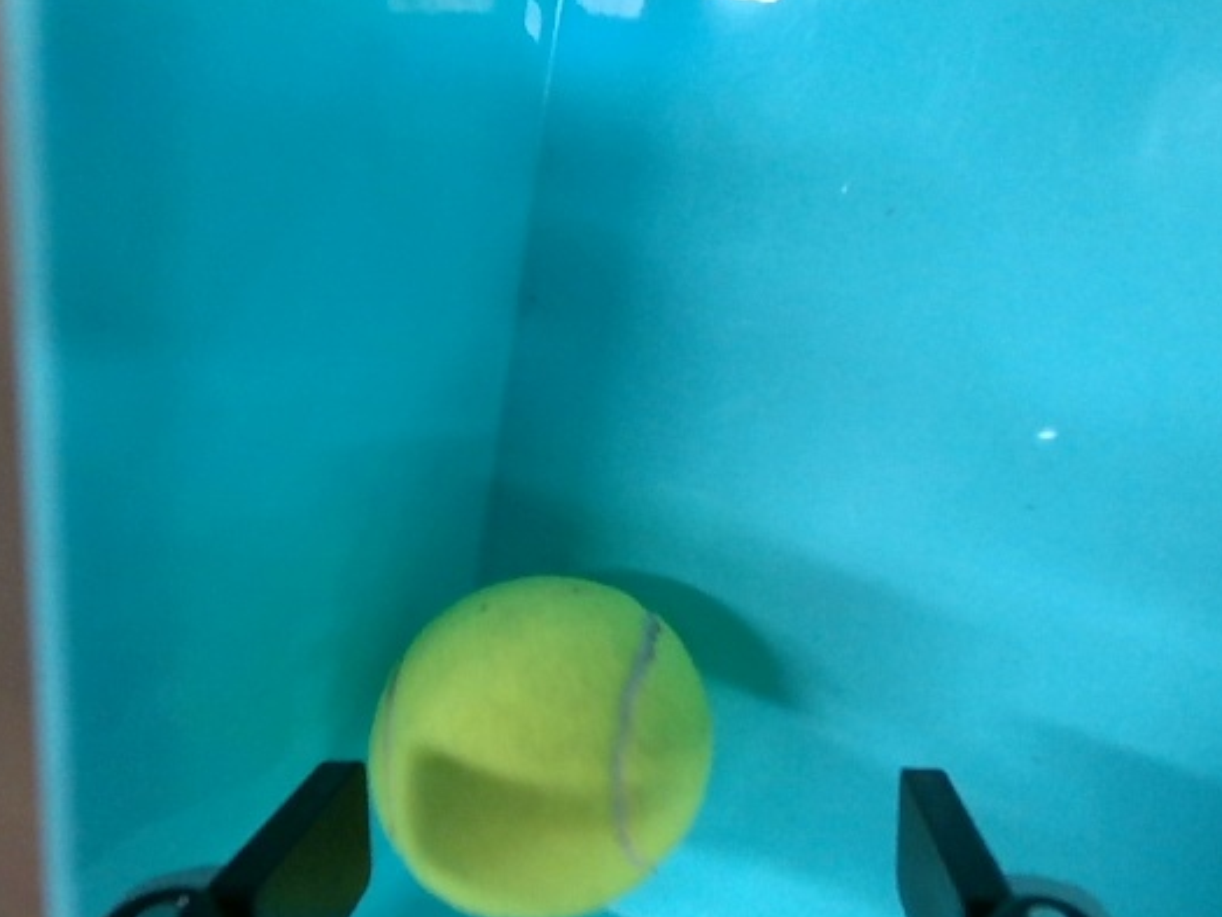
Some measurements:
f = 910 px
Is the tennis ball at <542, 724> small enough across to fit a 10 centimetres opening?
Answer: yep
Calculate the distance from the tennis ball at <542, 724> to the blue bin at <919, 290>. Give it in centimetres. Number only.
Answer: 10.2
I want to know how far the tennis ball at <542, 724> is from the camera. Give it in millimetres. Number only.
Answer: 159
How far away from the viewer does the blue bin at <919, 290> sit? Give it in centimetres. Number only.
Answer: 16.0
